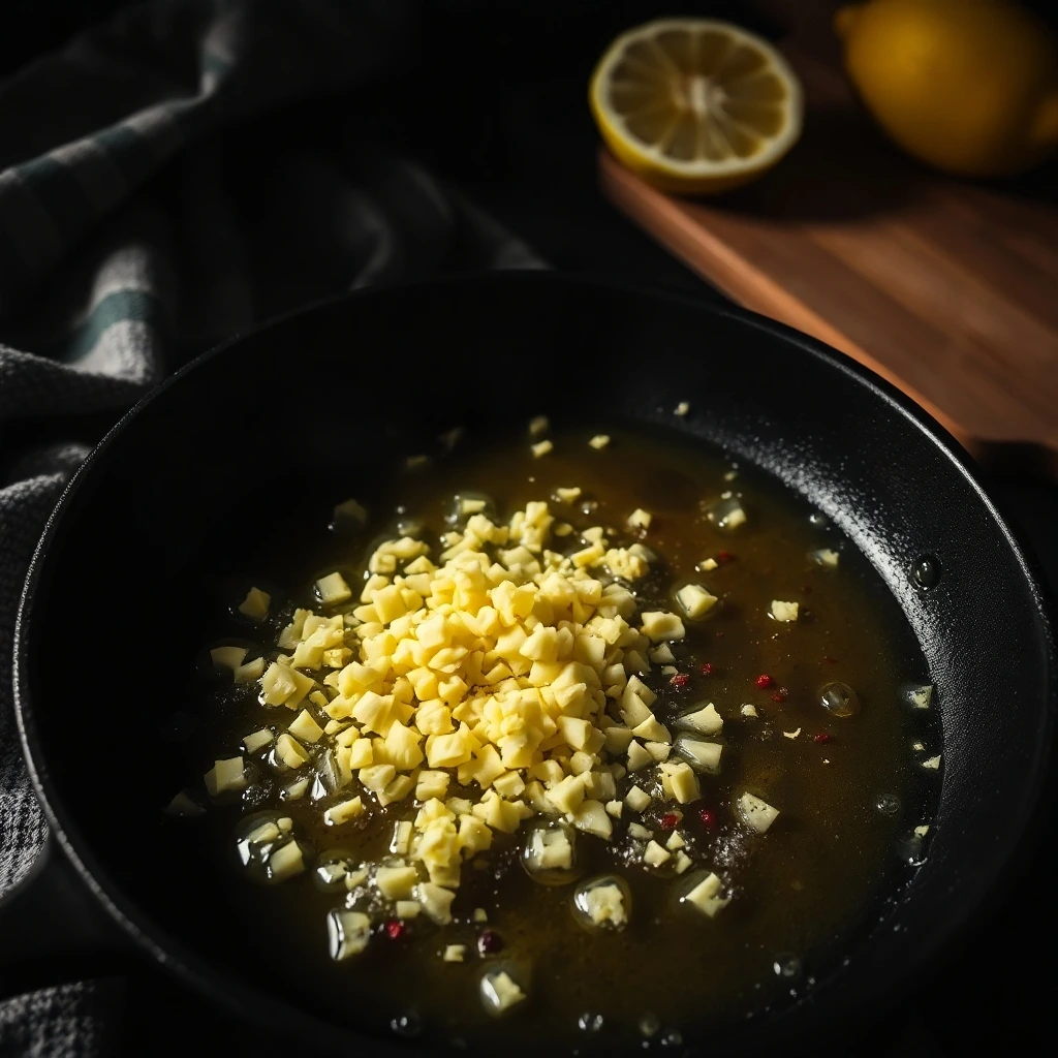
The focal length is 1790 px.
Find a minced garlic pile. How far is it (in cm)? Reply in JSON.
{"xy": [481, 692], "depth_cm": 40.6}
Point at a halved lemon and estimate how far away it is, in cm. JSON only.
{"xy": [696, 104], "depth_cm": 52.8}
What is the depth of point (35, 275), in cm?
47.9
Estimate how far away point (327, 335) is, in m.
0.463
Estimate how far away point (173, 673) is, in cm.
42.1
